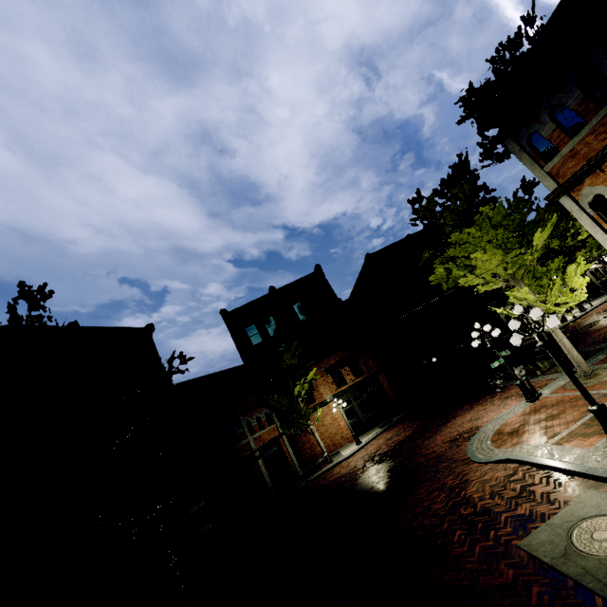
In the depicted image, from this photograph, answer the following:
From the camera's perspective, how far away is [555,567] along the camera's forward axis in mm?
5039

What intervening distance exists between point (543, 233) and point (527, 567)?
11.0 meters

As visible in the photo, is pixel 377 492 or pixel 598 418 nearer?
pixel 598 418

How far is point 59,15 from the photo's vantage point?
3100 inches

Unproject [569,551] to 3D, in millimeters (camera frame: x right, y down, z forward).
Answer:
(4540, 4233, 5180)

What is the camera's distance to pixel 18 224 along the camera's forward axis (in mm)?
76000

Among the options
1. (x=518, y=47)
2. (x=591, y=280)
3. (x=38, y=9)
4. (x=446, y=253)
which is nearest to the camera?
(x=446, y=253)

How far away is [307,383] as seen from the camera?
22812mm

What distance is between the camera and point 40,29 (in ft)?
251

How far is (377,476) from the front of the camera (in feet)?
46.9

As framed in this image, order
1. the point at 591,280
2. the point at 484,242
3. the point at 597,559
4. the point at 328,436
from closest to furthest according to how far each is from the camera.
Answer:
1. the point at 597,559
2. the point at 484,242
3. the point at 328,436
4. the point at 591,280

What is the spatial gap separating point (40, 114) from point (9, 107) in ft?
20.3

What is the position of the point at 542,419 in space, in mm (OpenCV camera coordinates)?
(8094, 3927, 10258)

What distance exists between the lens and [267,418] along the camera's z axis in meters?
24.9

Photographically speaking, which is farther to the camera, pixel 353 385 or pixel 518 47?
pixel 353 385

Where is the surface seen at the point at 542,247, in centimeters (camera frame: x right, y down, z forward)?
(887, -210, 1129)

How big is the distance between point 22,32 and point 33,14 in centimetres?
561

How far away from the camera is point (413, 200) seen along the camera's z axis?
47.7ft

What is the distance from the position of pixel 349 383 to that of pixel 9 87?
107 m

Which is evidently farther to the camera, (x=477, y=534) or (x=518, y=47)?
(x=518, y=47)

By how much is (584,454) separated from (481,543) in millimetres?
3373

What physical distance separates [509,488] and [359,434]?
18.7 m

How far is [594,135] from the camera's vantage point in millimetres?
8680
